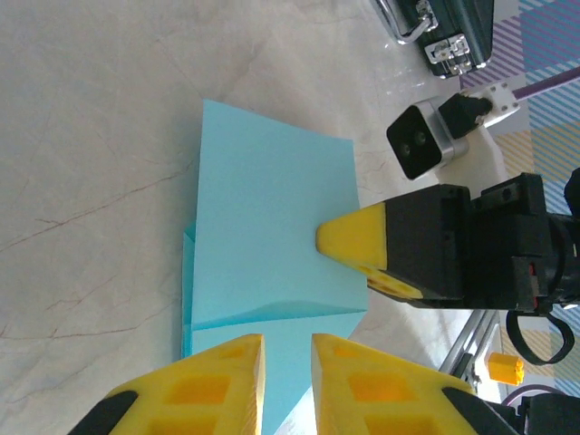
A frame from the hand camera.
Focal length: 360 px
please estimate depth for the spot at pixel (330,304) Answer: I'd estimate 185 mm.
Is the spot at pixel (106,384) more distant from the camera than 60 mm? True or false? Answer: true
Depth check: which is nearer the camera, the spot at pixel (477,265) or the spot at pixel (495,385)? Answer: The spot at pixel (477,265) is nearer.
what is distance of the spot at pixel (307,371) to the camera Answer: Maybe 178 mm.
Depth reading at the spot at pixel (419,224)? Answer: The depth is 179 mm.
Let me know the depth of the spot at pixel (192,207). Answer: Approximately 171 mm.
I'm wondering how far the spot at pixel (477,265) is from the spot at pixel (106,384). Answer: Best guess: 177 mm.
